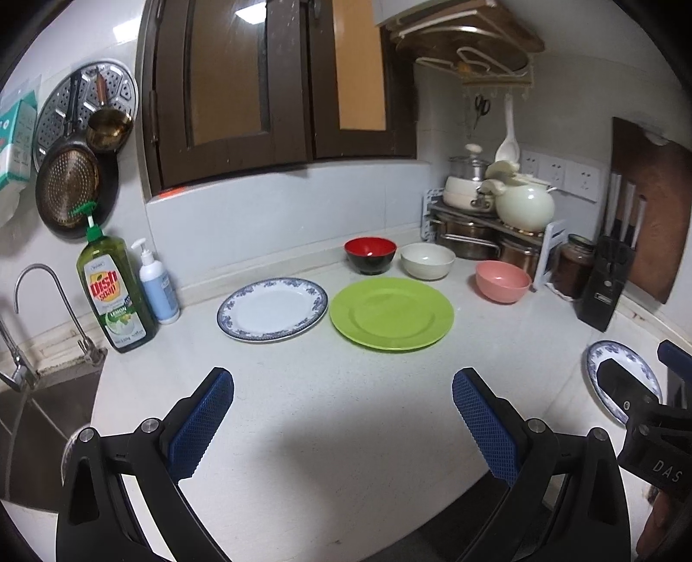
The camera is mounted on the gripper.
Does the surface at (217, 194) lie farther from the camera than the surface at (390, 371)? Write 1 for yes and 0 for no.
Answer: 1
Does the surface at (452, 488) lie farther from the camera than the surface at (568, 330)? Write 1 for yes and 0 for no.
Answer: 0
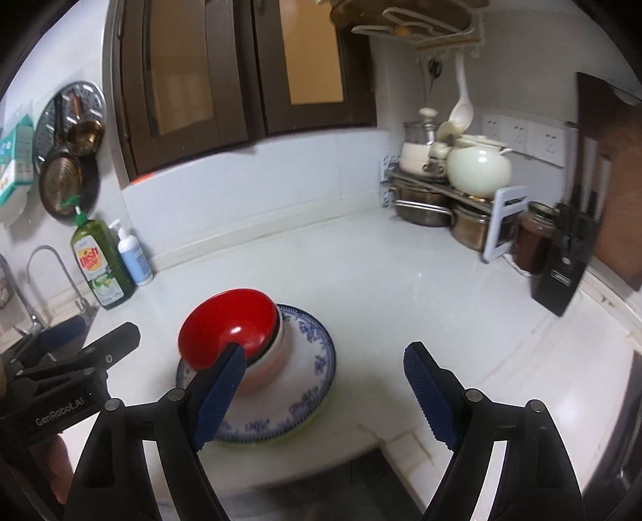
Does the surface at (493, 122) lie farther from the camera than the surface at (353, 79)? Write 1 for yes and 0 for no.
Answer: 0
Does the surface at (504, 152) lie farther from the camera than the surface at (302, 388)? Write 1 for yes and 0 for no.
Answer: 1
